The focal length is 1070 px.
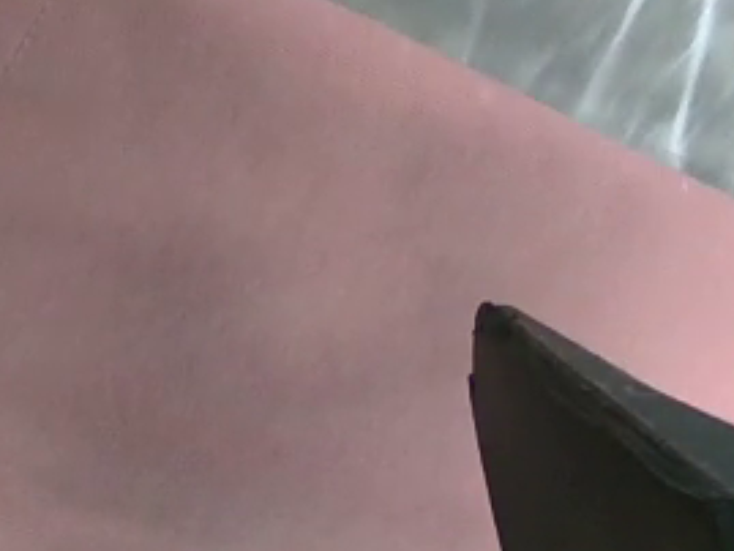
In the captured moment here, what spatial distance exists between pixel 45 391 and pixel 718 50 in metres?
0.135

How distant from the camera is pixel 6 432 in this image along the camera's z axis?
162 millimetres

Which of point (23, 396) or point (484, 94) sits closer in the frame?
point (23, 396)

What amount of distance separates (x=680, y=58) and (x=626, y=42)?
1.3 cm

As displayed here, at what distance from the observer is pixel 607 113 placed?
0.197m

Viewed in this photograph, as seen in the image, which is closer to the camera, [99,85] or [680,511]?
[680,511]

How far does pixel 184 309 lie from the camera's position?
0.169m

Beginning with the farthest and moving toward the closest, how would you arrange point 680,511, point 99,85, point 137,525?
point 137,525 > point 99,85 > point 680,511

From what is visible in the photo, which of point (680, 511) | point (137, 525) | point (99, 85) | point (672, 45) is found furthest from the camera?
point (672, 45)

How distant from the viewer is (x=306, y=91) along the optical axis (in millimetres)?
167

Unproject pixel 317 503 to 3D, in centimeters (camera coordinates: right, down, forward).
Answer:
(-0.9, 4.0, 19.1)

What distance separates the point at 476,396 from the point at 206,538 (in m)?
0.060

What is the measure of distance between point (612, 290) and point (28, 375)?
0.352 ft

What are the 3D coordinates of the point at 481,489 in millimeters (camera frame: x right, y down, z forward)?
(20, 39, 206)

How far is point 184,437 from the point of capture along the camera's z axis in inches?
6.92

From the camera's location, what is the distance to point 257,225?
0.558 feet

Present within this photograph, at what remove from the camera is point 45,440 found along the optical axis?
165mm

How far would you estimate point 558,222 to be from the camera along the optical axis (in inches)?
7.72

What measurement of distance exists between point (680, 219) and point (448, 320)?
2.00 inches

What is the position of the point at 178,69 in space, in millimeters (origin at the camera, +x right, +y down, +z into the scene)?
(-28, -31, 157)

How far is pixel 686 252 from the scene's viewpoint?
0.696 ft

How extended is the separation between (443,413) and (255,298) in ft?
0.144

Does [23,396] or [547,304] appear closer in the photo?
[23,396]
